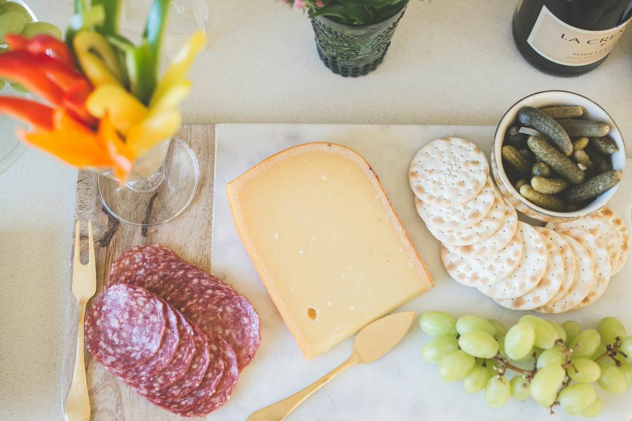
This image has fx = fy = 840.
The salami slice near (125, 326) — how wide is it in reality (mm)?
Approximately 58 mm.
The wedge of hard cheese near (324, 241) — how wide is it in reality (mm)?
Approximately 107 mm.
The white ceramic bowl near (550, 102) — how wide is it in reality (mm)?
Approximately 92 mm.
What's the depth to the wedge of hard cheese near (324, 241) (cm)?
Depth: 61.1 cm.
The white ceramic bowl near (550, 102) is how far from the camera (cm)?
Maybe 60.2 cm.
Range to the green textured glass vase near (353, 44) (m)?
0.598 m, roughly.
